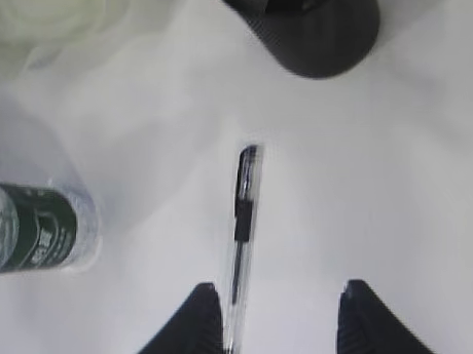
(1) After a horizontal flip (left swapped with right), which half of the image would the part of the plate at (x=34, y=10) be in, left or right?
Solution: right
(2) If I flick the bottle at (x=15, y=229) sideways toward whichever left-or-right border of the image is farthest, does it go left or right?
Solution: right
